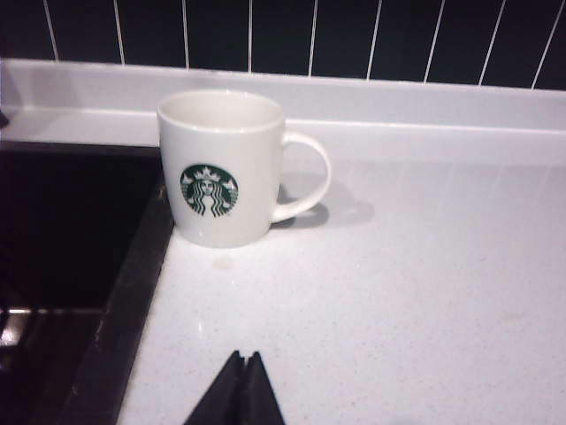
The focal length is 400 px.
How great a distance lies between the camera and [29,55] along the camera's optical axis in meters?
0.49

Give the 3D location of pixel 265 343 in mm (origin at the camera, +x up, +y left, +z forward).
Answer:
(-73, 12, 224)

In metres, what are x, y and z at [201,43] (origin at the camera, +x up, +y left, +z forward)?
(0.204, 0.106, 0.492)

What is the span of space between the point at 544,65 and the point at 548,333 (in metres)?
0.43

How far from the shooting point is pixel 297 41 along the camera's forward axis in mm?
498

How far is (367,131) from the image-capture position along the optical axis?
1.723 ft

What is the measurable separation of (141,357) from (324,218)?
18.1cm

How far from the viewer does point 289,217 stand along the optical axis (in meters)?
0.31

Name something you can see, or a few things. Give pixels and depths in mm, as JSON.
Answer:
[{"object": "mug", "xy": [223, 167], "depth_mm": 256}]

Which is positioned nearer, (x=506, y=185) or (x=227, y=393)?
(x=227, y=393)

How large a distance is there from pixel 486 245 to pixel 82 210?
0.39m

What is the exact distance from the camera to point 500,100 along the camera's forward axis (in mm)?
544

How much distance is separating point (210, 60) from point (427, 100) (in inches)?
11.30

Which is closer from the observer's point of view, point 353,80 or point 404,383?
point 404,383

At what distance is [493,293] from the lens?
27.3cm

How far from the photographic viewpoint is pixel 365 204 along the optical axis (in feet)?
1.19

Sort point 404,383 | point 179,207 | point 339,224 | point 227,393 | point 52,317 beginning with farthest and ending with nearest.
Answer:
1. point 52,317
2. point 339,224
3. point 179,207
4. point 404,383
5. point 227,393

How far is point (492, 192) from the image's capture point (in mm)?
402
